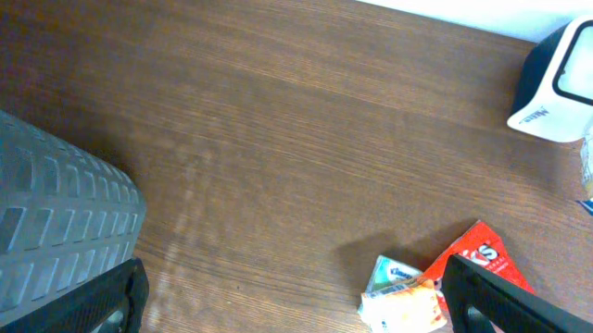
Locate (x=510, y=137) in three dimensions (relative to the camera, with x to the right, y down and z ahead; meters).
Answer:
(0.289, -0.041, 0.406)

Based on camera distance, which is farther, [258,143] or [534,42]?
[534,42]

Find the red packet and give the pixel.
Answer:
(482, 264)

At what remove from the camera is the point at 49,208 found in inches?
7.91

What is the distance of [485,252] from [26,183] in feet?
1.434

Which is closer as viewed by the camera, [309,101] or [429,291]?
[429,291]

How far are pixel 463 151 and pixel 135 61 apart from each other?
47.1 cm

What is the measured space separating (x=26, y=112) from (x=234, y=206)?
1.044ft

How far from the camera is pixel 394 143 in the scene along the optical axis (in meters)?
0.403

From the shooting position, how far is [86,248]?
0.839 ft

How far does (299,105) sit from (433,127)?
184mm

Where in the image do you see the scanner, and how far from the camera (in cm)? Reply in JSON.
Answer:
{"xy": [556, 83], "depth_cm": 34.8}

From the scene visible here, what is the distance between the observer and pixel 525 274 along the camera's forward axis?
1.218 feet

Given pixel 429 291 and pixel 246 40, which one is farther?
pixel 246 40

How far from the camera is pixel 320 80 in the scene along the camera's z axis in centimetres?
41.9

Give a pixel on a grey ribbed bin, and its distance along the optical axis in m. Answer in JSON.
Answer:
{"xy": [56, 222], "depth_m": 0.210}

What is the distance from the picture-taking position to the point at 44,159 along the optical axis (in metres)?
0.200

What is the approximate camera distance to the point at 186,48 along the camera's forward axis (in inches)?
16.85

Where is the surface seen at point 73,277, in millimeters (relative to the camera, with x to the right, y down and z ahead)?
(-185, 91, 246)

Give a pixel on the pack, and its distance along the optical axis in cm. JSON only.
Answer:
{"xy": [402, 296], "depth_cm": 31.2}

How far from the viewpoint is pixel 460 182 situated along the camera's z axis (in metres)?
0.393
